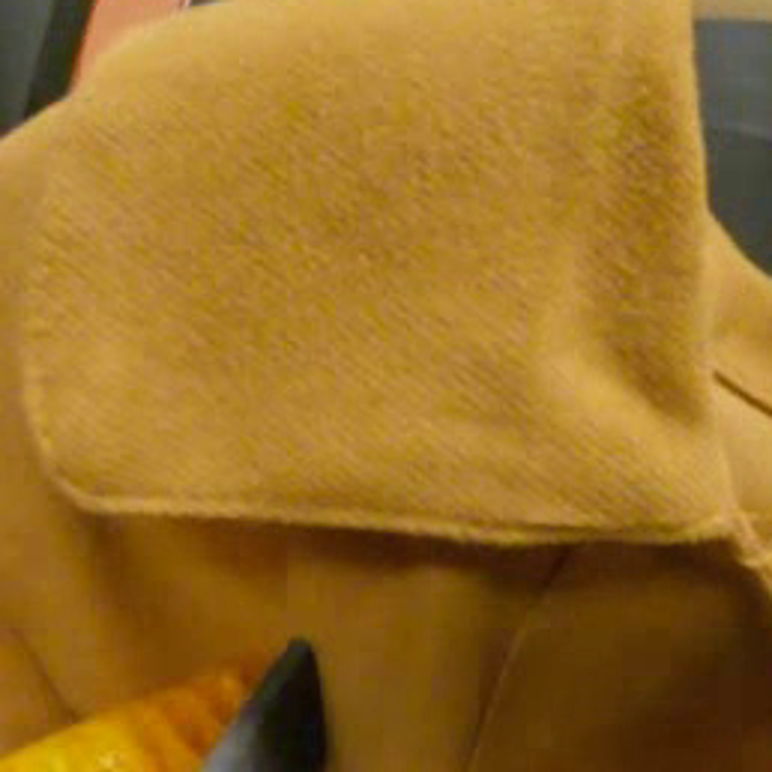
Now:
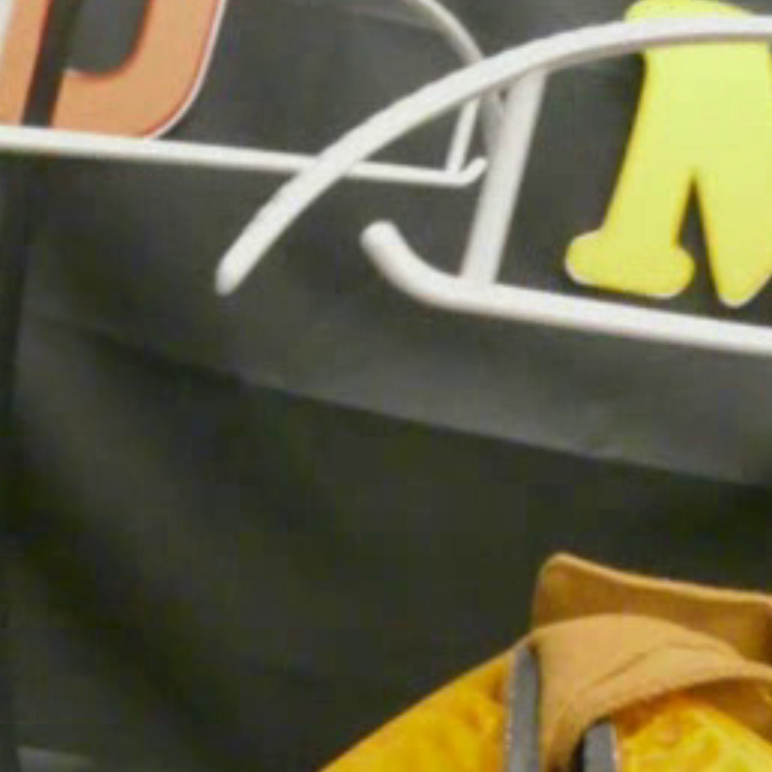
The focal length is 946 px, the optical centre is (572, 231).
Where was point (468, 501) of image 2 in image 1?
hidden
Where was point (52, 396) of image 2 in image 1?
hidden
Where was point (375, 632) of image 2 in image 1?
hidden
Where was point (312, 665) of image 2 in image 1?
out of view
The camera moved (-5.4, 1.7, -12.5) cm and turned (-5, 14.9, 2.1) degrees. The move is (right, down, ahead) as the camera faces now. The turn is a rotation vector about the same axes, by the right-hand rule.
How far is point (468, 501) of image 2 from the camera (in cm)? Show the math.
In image 1: hidden, so can't triangulate
Estimated depth: about 71.3 cm
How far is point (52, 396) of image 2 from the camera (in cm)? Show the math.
In image 1: hidden, so can't triangulate
Estimated depth: about 69.4 cm
